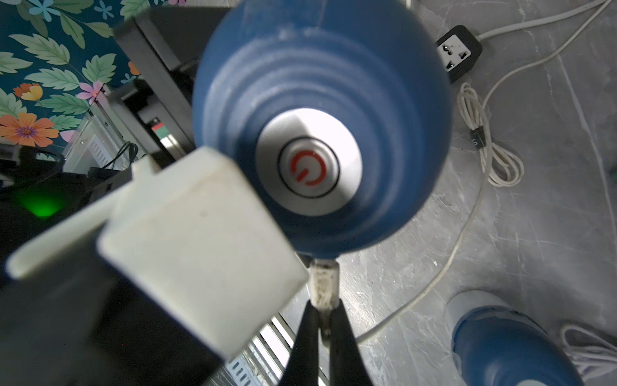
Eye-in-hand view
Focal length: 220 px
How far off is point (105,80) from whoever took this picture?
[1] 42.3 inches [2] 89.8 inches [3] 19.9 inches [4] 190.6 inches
3
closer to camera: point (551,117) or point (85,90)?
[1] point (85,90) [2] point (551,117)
2
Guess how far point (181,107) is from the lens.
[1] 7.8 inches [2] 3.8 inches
2
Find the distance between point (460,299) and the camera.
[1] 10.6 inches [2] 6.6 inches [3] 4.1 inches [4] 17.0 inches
1
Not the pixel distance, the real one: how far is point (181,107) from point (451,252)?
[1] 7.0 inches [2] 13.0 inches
2
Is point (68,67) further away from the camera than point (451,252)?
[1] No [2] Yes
2
